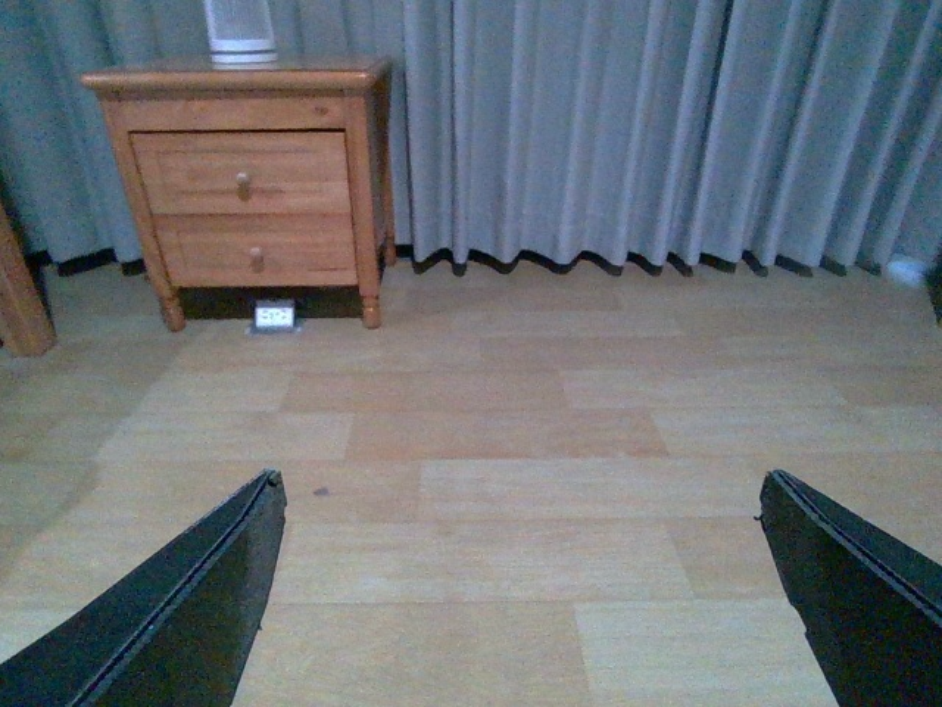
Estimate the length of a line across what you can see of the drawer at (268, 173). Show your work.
Physical span ≈ 38.0 cm
Edges: (140, 173), (346, 173)
Span in the image = 346 - 140 = 206 px
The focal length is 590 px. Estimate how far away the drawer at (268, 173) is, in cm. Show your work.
Depth = focal length × physical span / span in the image = 590 × 38.0 / 206 = 108.8 cm
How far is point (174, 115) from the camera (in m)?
1.017
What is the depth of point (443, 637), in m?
0.664
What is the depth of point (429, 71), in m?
1.240
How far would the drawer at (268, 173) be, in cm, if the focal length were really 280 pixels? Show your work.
Depth = focal length × physical span / span in the image = 280 × 38.0 / 206 = 51.7 cm
